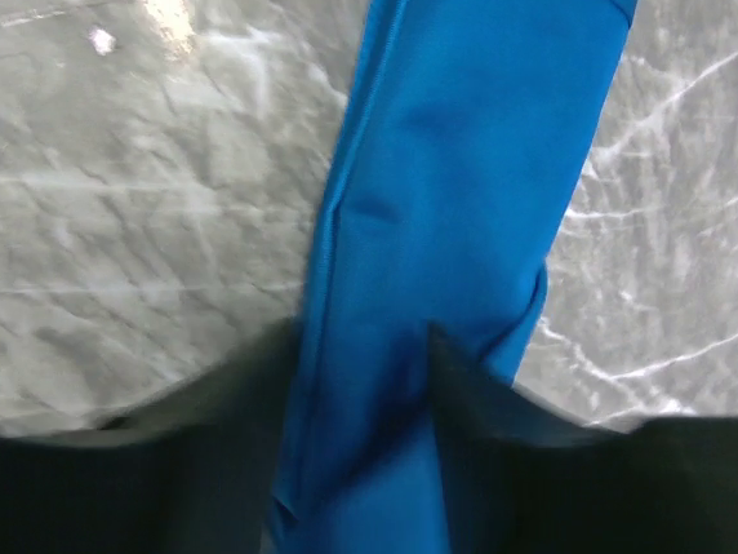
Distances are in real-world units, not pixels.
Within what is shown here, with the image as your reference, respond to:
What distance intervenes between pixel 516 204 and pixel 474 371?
73mm

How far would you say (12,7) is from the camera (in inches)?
4.59

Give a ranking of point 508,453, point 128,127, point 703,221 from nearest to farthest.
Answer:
point 508,453 < point 128,127 < point 703,221

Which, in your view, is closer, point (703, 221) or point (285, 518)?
point (285, 518)

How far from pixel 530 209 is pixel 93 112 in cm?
12.7

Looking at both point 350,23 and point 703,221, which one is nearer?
point 350,23

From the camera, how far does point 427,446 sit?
6.15 inches

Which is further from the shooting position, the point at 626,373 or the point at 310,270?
the point at 626,373

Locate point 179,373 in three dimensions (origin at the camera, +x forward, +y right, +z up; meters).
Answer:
(0.153, -0.057, -0.029)

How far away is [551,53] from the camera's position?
0.147 metres

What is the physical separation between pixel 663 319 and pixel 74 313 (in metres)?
0.240

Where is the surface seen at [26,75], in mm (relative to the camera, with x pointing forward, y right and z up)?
(121, -82, 48)

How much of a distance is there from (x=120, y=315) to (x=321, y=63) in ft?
0.302

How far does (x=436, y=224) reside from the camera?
149 mm

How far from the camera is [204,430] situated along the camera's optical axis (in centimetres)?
7.8

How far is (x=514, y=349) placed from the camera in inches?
6.72

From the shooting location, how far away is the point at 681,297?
0.238 metres

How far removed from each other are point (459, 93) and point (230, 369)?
97 millimetres

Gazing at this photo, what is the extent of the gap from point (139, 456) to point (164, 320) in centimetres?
9.6

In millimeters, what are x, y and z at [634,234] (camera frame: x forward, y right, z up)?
(214, 113, 18)

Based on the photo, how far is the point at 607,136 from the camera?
0.195 meters

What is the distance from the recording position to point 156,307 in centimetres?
14.6

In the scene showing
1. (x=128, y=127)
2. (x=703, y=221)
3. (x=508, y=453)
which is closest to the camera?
(x=508, y=453)
